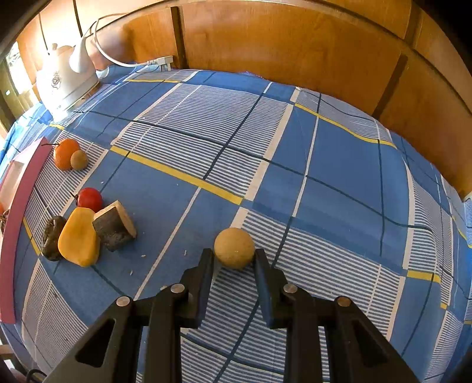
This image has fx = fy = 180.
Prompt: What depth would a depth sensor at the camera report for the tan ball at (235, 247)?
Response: ~4.3 in

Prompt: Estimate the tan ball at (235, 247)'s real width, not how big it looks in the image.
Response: ~1.0 in

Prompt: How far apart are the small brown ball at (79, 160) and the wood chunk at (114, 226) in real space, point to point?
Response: ~4.8 in

